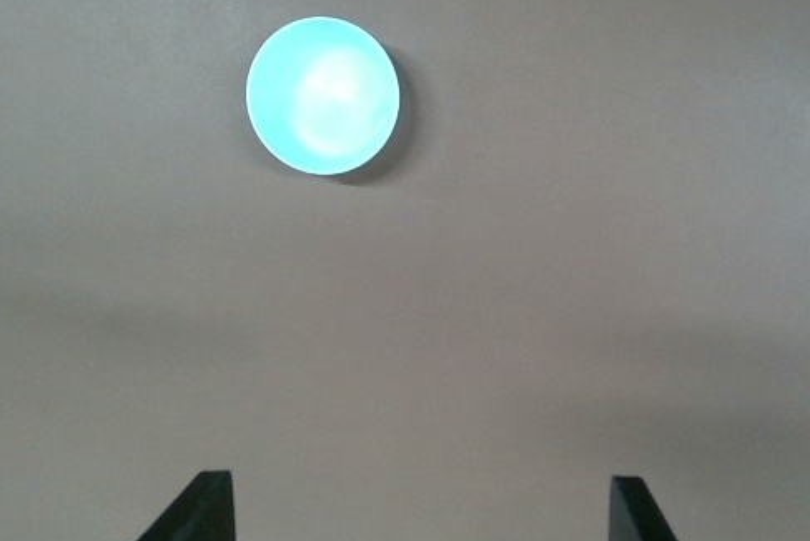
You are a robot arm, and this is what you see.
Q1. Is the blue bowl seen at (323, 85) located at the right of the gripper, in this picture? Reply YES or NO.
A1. NO.

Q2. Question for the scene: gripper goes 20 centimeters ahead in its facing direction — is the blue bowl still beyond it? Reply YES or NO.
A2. YES.

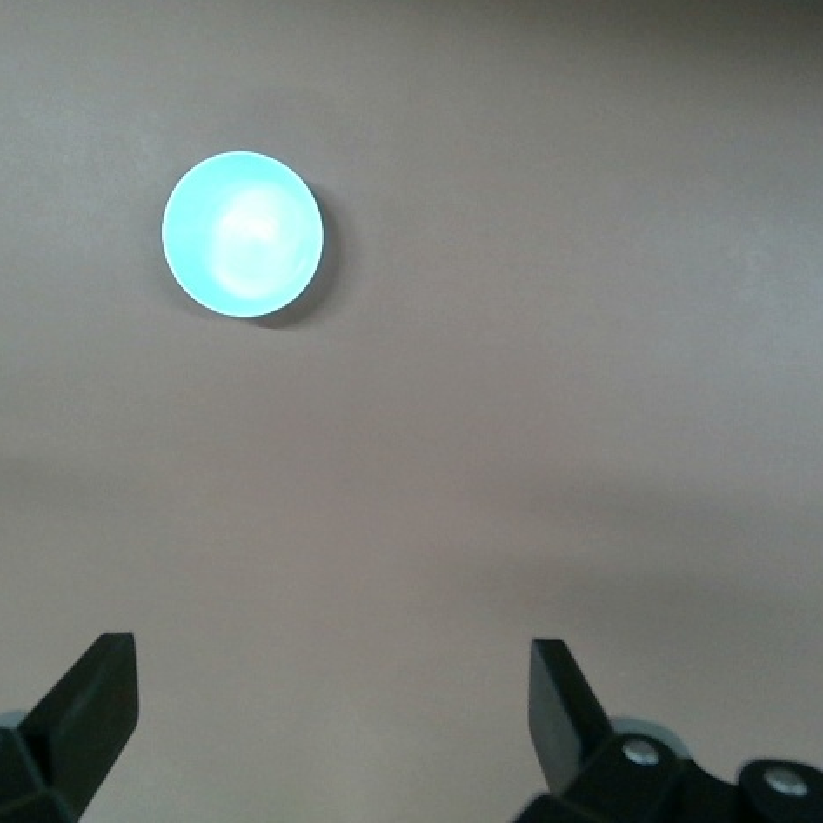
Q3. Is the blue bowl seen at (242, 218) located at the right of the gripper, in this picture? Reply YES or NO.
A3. NO.

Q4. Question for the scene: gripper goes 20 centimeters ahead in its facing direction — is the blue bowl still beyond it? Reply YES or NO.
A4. YES.

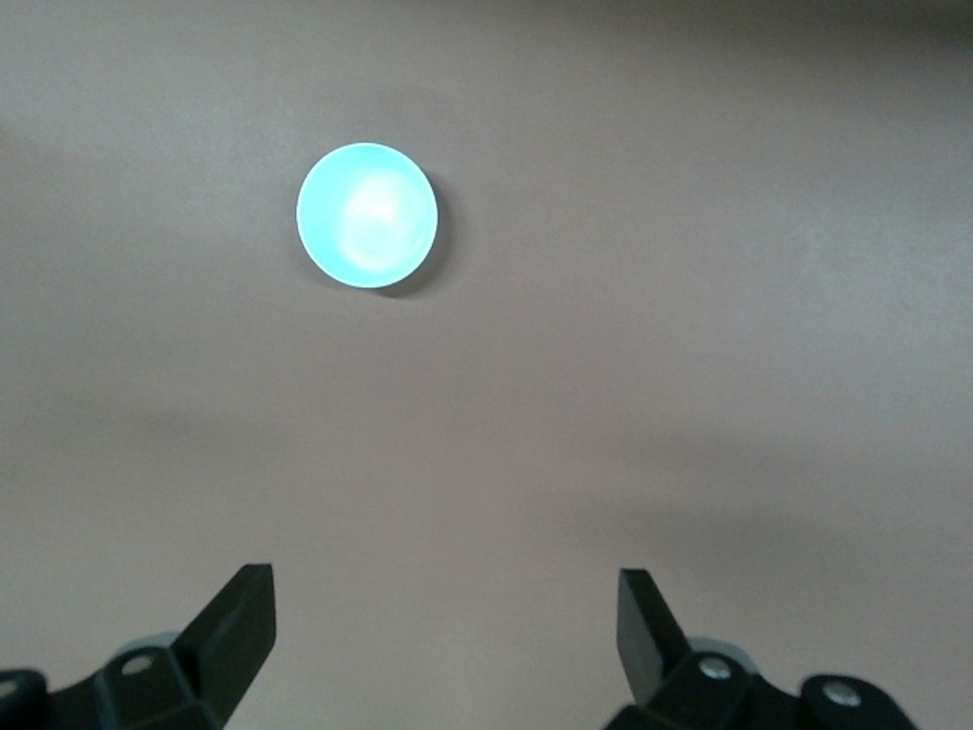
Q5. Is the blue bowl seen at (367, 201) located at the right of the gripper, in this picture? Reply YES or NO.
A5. NO.

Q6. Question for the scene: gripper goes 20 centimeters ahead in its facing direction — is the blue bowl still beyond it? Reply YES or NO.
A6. YES.

